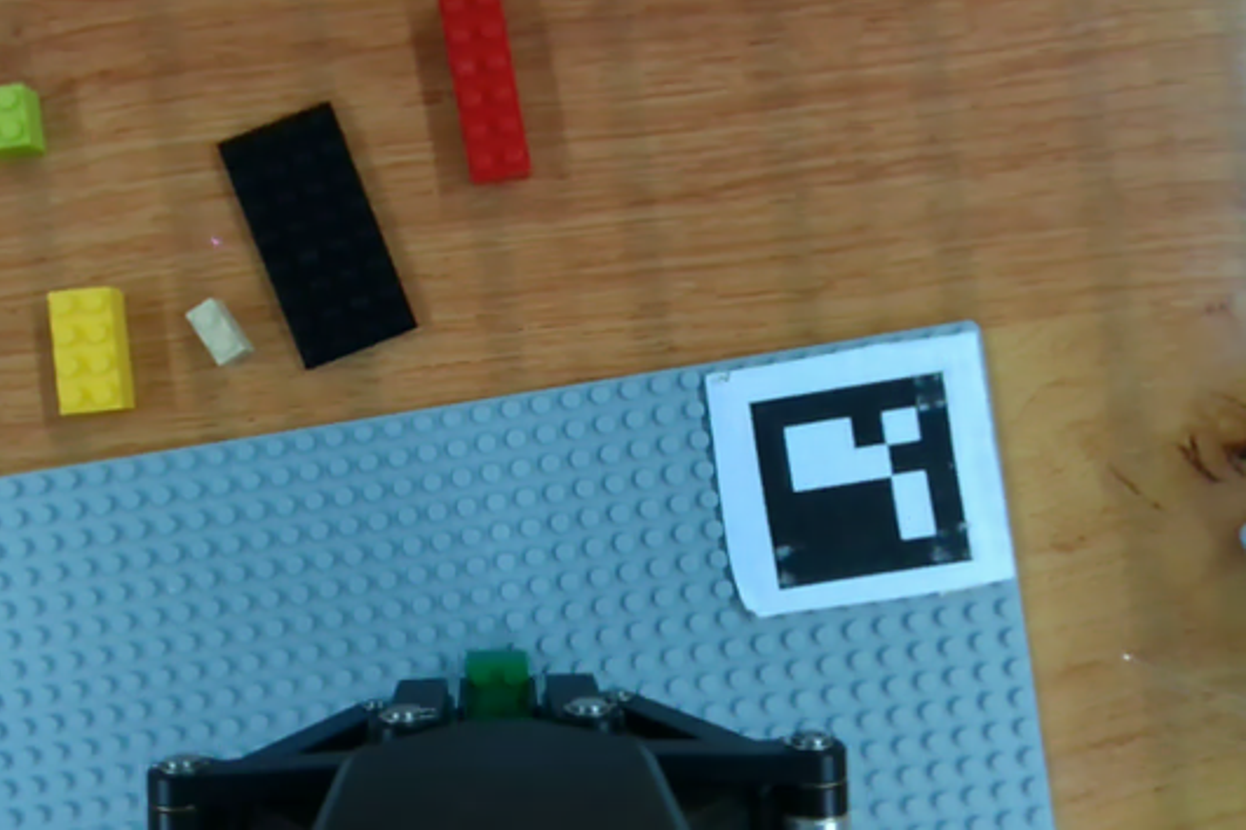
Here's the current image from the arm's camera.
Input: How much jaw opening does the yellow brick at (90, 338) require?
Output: The estimated width of the yellow brick at (90, 338) is 1.8 centimeters.
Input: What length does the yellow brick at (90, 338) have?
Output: The maximum extent of the yellow brick at (90, 338) is roughly 3.2 centimeters.
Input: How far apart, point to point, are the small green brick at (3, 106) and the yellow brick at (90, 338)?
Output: Between the small green brick at (3, 106) and the yellow brick at (90, 338), the distance is 6.3 centimeters.
